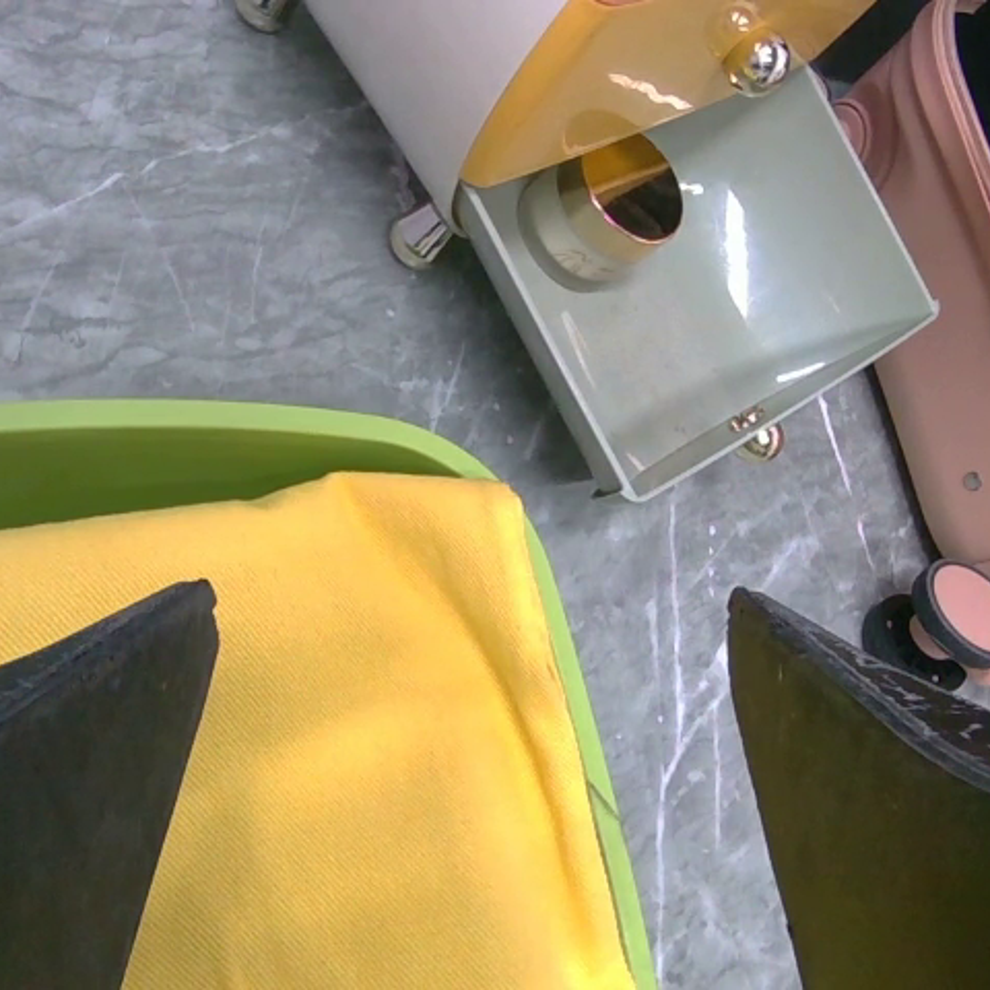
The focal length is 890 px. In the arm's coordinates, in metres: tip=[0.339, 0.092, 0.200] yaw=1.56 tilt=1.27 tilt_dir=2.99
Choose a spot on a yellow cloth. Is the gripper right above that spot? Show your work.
Yellow cloth: at (380, 861)
Where the gripper would land: (313, 689)
Gap right in the image ~ 0.021 m
Gap up in the image ~ -0.044 m
Image right, in the arm's axes = (cos(yaw), sin(yaw)) = (cos(1.56), sin(1.56)) = (0.011, 1.000)
Image up, in the arm's axes = (-sin(yaw), cos(yaw)) = (-1.000, 0.011)
Move = gap right * image right + gap up * image up = 0.021 * (0.011, 1.000) + (-0.044) * (-1.000, 0.011) = (0.044, 0.021) m
Target = tip + move = (0.339, 0.092) + (0.044, 0.021) = (0.383, 0.113) m
Length of the move = sqrt(0.044**2 + 0.021**2) = 0.049 m
Lined up (within 0.02 m)? 0.049 >= 0.02, so no
